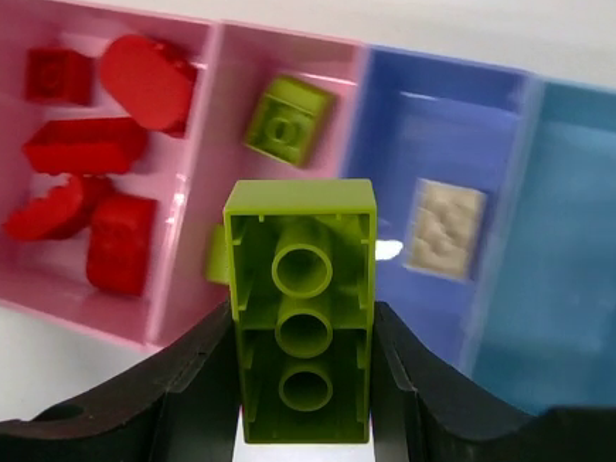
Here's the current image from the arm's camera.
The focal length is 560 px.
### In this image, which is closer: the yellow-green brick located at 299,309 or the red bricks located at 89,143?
the yellow-green brick

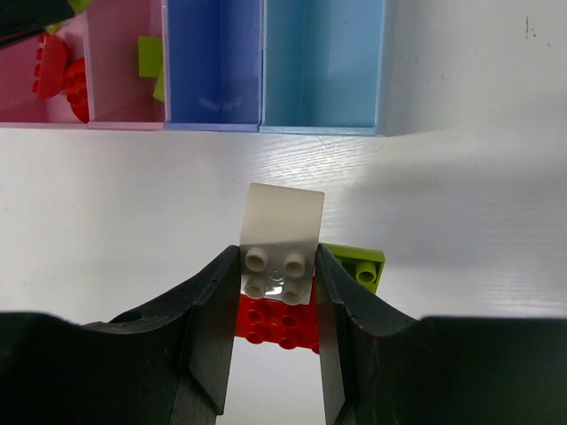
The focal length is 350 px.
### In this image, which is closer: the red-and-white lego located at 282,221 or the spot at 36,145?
the red-and-white lego located at 282,221

